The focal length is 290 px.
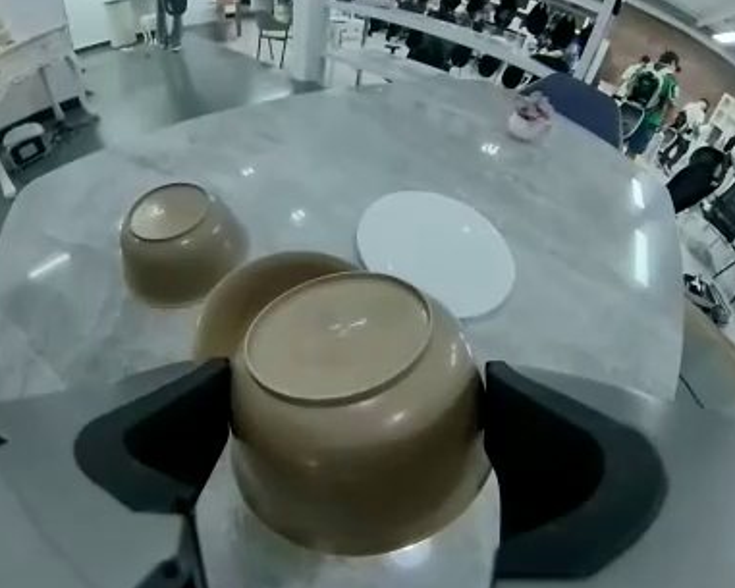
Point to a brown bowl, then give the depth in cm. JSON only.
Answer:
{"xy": [348, 386], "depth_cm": 7.5}

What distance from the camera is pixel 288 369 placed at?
8.1cm

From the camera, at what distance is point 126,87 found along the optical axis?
178.4 centimetres

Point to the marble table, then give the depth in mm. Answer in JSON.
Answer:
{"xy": [313, 145], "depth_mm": 349}

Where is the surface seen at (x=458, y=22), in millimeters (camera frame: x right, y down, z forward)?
(740, -2013, 1556)

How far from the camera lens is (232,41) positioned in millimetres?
2861

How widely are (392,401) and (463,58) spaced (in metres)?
2.621

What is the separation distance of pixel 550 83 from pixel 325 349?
121.1cm

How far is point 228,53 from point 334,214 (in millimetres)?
3989

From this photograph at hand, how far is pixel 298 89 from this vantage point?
2.106 meters

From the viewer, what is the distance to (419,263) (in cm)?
25.6

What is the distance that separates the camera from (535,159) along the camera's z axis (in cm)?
43.7

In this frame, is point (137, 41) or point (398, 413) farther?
point (137, 41)

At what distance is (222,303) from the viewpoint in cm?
16.2

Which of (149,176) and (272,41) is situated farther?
(272,41)

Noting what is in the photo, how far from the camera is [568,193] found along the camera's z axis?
0.390 meters

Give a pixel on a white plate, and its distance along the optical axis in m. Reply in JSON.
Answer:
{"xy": [436, 251], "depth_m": 0.267}

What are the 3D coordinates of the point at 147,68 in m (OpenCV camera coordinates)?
(-2.475, -2.355, 2.080)

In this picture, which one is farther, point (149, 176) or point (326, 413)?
point (149, 176)

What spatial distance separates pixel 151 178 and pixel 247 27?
15.611ft
